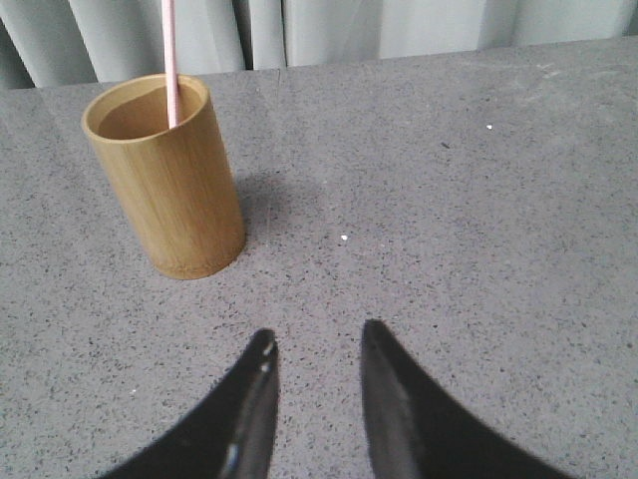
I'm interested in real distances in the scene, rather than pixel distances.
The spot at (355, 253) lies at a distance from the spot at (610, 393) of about 18.4 cm.
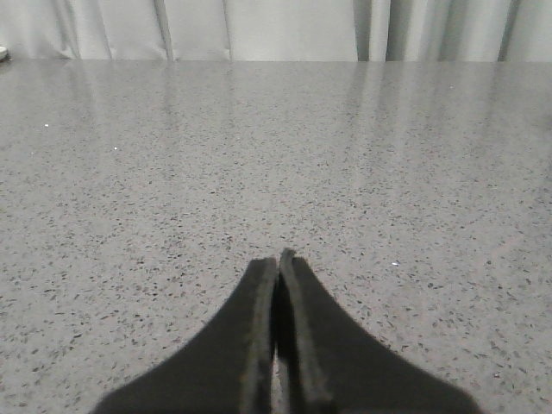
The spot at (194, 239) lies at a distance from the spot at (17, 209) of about 12.3 cm.
